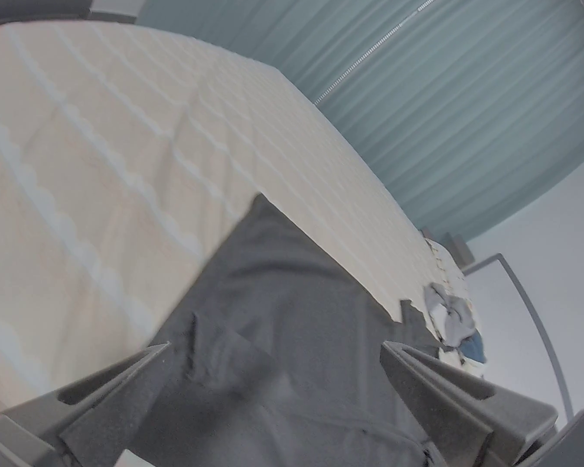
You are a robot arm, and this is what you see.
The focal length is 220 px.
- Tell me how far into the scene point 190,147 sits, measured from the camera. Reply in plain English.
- Looking through the camera, point 190,147 is about 25.4 centimeters away.
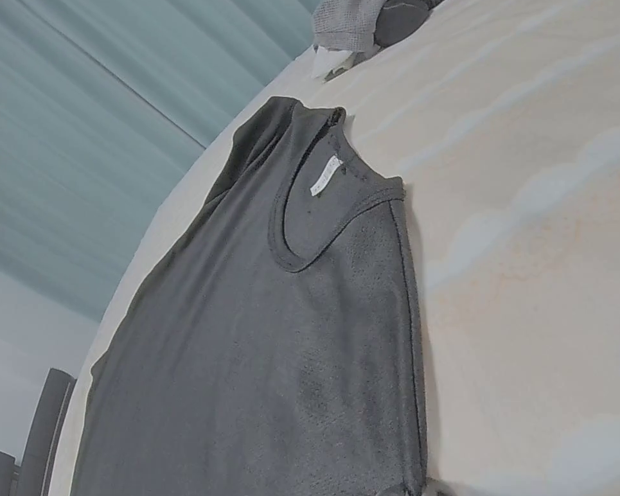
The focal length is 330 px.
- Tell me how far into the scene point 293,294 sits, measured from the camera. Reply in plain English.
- Looking through the camera, point 293,294 is about 17.2 centimeters away.
